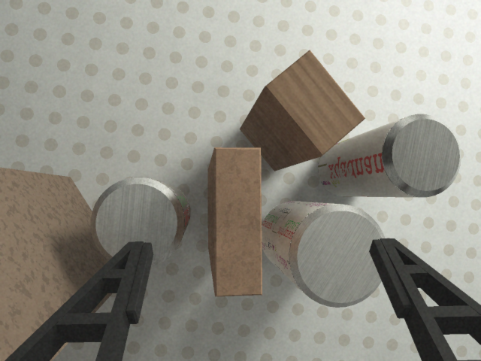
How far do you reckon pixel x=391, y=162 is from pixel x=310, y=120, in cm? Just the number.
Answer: 6
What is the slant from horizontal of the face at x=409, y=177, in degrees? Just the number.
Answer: 0
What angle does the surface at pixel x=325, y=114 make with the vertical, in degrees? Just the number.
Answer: 90
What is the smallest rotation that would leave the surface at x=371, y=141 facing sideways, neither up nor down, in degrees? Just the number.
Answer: 0
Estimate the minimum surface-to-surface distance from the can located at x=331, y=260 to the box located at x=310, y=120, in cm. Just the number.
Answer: 3
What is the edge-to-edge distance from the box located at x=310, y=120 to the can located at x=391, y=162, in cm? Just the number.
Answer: 2
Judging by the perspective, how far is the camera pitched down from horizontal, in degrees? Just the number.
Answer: 83
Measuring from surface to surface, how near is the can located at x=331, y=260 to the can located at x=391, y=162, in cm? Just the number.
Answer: 2
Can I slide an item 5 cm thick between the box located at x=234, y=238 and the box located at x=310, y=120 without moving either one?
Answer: no
